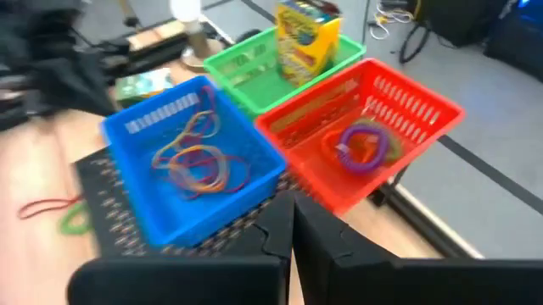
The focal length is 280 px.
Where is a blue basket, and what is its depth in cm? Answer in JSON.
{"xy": [137, 140], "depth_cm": 28.4}
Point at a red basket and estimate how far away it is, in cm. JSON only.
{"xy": [368, 91], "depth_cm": 30.6}
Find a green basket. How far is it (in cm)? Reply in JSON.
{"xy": [242, 68], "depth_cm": 34.0}
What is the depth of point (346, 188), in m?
0.26
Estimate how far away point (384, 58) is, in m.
1.98
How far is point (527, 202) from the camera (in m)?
1.24
